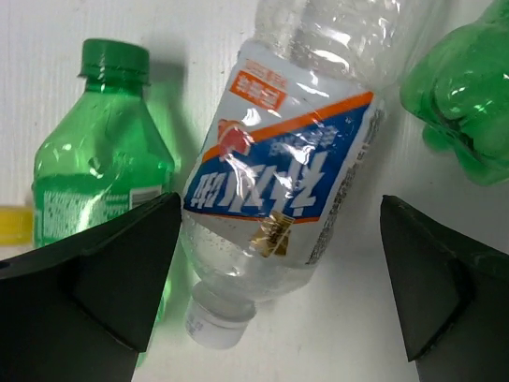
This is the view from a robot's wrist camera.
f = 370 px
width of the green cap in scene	1.7cm
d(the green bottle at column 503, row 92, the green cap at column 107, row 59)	16.3cm
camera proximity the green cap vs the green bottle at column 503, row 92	the green bottle
